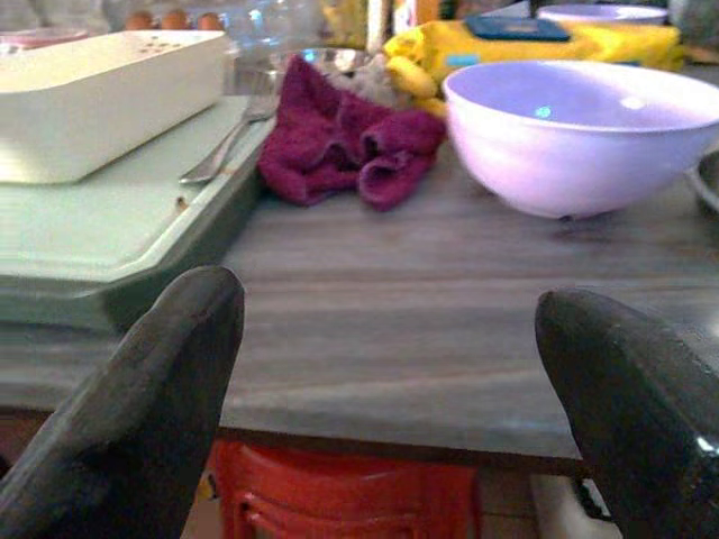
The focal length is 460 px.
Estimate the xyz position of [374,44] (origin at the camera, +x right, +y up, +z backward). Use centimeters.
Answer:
(1.2, 29.6, -59.4)

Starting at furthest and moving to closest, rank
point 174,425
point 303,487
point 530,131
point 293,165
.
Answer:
point 303,487, point 293,165, point 530,131, point 174,425

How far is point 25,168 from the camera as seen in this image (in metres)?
0.23

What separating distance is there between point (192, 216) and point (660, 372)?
19.5 cm

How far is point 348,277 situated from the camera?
0.694ft

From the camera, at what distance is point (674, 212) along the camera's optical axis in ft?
0.82

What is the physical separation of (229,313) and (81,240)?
14.4 centimetres

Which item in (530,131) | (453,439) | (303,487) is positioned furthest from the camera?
(303,487)

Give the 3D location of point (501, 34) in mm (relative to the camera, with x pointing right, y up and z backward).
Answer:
(117, 203, -390)

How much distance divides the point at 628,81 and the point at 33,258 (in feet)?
1.08

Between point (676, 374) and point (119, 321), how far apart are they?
17.5 cm

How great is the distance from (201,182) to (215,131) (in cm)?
7.8

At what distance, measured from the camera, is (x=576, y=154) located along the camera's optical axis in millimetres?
195

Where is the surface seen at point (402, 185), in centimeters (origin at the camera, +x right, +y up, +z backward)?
(2.1, 4.8, -26.2)

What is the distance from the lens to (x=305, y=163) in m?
0.26

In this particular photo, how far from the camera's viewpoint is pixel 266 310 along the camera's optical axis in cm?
19.4

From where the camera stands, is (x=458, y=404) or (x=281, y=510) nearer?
(x=458, y=404)

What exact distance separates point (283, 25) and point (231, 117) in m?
0.37

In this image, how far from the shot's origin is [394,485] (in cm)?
42.2

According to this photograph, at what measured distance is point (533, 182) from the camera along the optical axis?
21.6 cm

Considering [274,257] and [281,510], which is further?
[281,510]

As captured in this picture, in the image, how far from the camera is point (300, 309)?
0.20 meters
